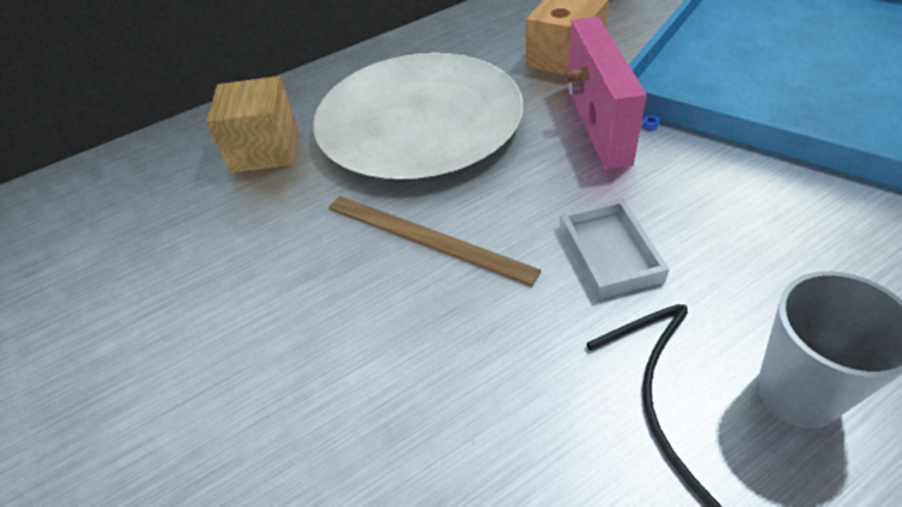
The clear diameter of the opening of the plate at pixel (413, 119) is 8 in.
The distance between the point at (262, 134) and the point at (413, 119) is 6 in.
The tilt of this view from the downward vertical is 42 degrees.
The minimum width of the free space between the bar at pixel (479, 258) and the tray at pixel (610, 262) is 1 in.
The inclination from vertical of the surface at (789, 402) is 7 degrees.
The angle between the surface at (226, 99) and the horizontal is 0 degrees.
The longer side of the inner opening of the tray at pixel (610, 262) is 3 in.
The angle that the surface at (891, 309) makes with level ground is 81 degrees.
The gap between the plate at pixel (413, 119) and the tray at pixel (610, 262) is 4 in.
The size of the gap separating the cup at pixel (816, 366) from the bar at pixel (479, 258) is 6 in.
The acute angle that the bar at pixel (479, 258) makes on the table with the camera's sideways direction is 30 degrees.
